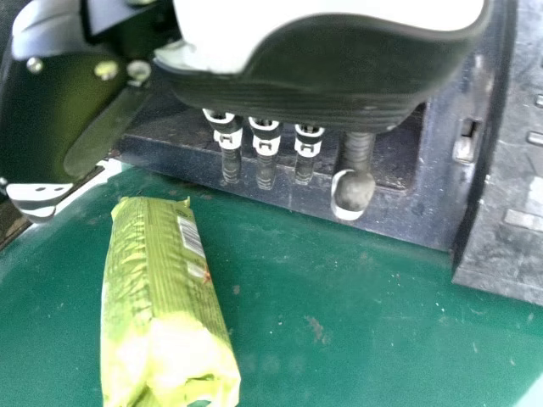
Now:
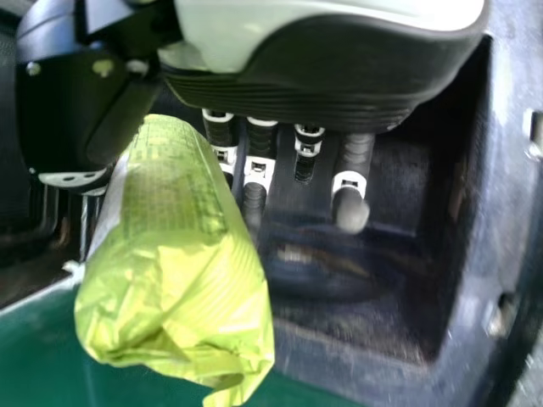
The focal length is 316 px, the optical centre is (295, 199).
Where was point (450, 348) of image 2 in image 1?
[424, 173]
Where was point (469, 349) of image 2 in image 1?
[441, 174]
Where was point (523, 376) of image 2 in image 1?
[484, 196]
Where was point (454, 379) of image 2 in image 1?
[430, 202]
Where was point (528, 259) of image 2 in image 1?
[488, 92]
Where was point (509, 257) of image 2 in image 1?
[471, 89]
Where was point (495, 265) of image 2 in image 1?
[457, 96]
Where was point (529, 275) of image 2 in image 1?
[489, 107]
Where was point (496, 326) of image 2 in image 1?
[464, 152]
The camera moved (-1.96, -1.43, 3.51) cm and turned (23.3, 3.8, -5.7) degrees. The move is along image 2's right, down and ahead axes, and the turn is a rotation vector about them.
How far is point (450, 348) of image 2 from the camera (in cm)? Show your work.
Match in image 1: (424, 173)
Lens distortion: too large to triangulate
Depth ≈ 15.7 cm
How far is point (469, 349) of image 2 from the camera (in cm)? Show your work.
Match in image 1: (441, 174)
Lens distortion: too large to triangulate
Depth ≈ 15.3 cm
